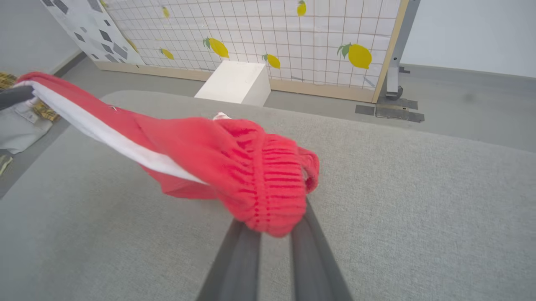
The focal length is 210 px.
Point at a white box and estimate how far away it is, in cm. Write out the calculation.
Location: (237, 85)
Endpoints: (209, 78), (269, 86)
Size in the image = √((269 - 209)² + (86 - 78)²) = 61 px
Real size ≈ 26.2 cm
Distance = focal length × real size / size in the image = 210 × 26.2 / 61 = 90.2 cm
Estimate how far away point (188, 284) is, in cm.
25.2
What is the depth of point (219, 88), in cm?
83.8
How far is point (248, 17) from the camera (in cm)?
74.1
